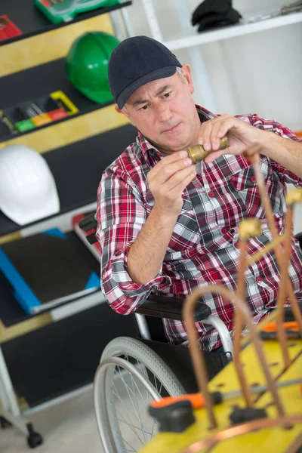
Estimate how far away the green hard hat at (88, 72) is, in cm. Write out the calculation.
Endpoints: (96, 31), (96, 103)
True size ≈ 18.4 cm
Size in pixels = 103 - 31 = 72 px
Focal length ≈ 1130 px
Distance = focal length × true size / size in pixels = 1130 × 18.4 / 72 = 288.8 cm
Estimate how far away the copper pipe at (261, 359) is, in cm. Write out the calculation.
Endpoints: (194, 290), (282, 416)
True size ≈ 18.2 cm
Size in pixels = √((282 - 194)² + (416 - 290)²) = 154 px
Distance = focal length × true size / size in pixels = 1130 × 18.2 / 154 = 133.5 cm
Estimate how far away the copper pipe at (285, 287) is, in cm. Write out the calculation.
Endpoints: (288, 207), (285, 367)
True size ≈ 22.0 cm
Size in pixels = √((288 - 285)² + (367 - 207)²) = 160 px
Distance = focal length × true size / size in pixels = 1130 × 22.0 / 160 = 155.4 cm
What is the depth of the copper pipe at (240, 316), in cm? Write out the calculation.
Endpoints: (241, 240), (246, 404)
True size ≈ 21.6 cm
Size in pixels = √((246 - 241)² + (404 - 240)²) = 164 px
Distance = focal length × true size / size in pixels = 1130 × 21.6 / 164 = 148.8 cm
